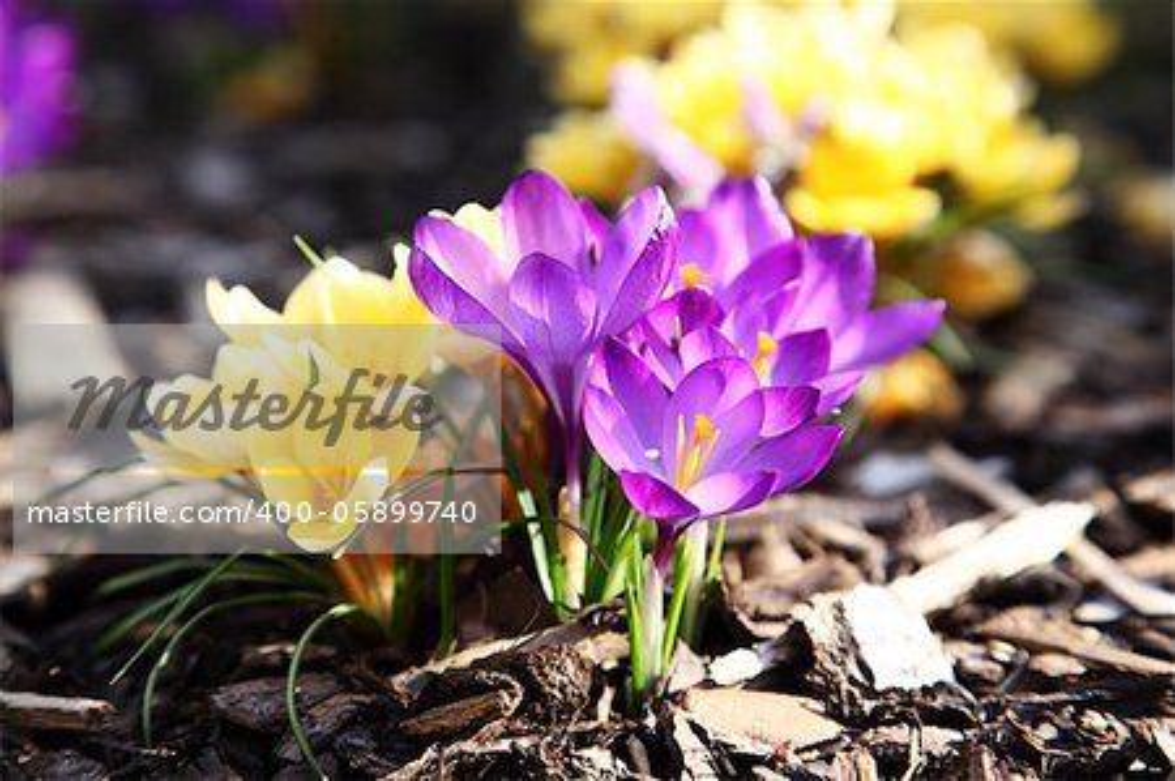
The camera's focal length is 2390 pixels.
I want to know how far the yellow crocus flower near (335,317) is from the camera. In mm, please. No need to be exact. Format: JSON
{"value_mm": 454}
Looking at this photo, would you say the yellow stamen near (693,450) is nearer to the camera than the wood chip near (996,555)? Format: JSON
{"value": true}
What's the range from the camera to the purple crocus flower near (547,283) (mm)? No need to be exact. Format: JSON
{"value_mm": 427}
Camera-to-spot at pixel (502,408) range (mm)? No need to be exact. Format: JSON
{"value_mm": 481}
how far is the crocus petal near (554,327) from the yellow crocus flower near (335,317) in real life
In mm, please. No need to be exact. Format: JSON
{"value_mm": 47}
